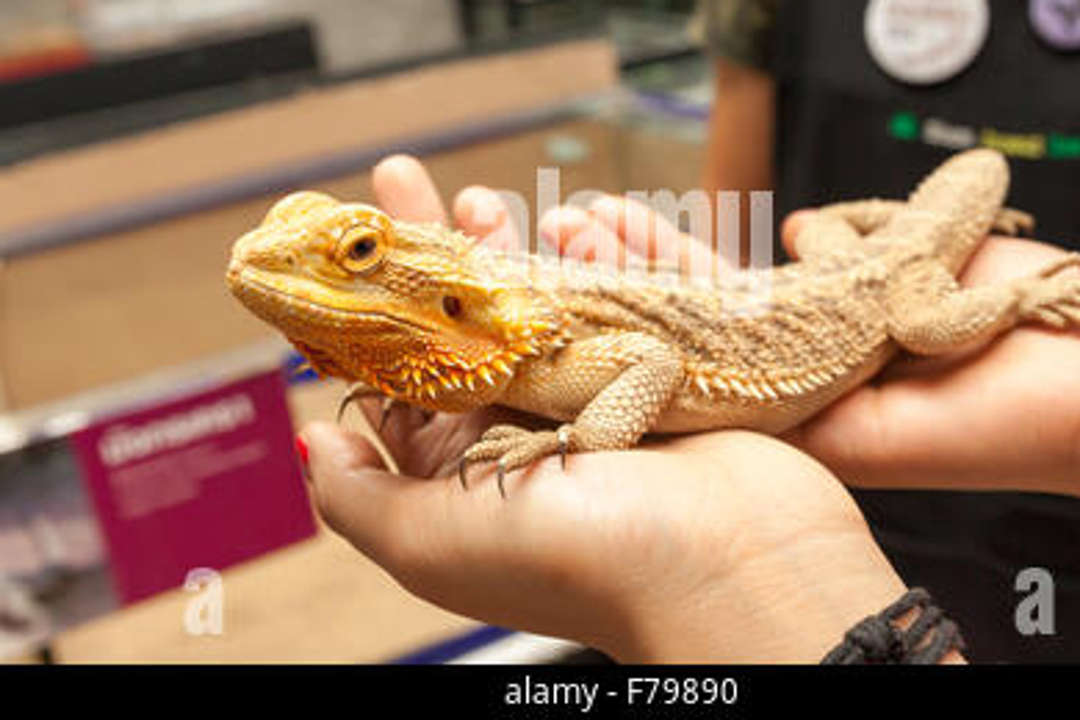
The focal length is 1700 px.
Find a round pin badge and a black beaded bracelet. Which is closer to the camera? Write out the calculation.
Round pin badge: at (926, 20), depth: about 75.2 cm
Black beaded bracelet: at (895, 641), depth: about 50.5 cm
Depths: 50.5 < 75.2
Answer: black beaded bracelet
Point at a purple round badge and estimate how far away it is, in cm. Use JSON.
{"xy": [1073, 6], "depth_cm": 71.4}
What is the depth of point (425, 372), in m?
0.591
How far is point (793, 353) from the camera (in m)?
0.644
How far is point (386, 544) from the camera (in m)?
0.584
